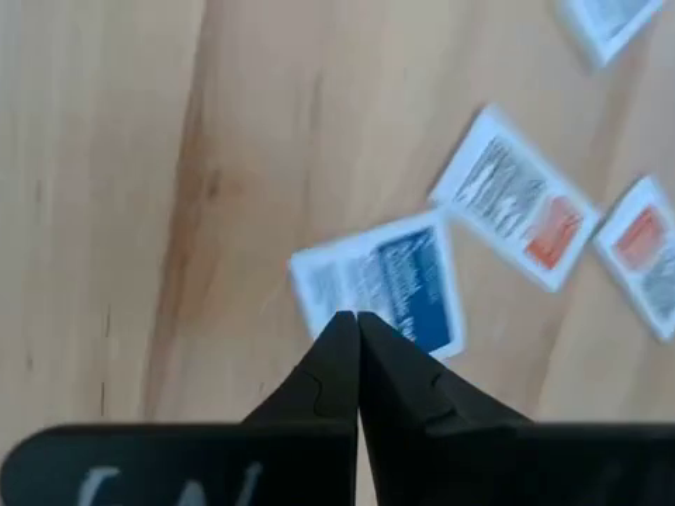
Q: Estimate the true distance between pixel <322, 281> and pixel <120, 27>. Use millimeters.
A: 79 mm.
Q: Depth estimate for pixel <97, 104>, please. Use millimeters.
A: 101 mm.
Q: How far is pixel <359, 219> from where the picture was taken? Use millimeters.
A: 129 mm.
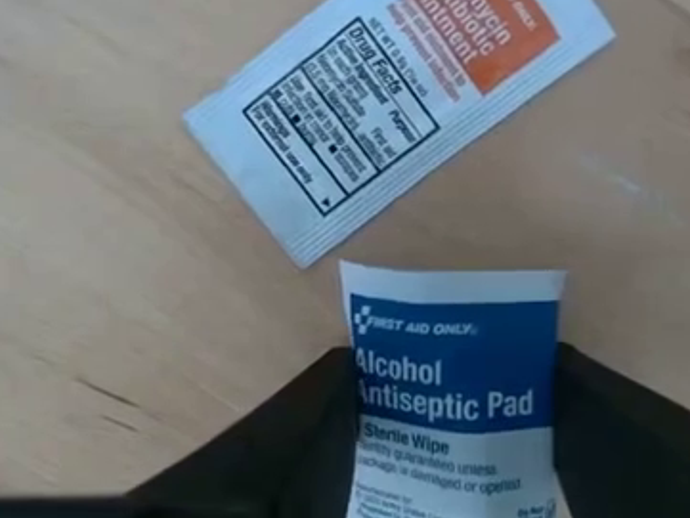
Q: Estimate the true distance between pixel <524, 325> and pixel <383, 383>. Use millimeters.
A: 23 mm.
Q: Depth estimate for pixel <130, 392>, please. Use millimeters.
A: 105 mm.
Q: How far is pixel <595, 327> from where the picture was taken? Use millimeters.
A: 95 mm.
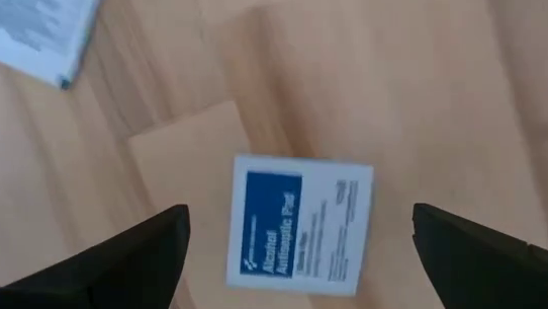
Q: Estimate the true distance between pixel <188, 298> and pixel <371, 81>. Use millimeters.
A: 106 mm.
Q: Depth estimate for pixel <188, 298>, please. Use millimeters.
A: 125 mm.
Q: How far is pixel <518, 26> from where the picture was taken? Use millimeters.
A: 112 mm.
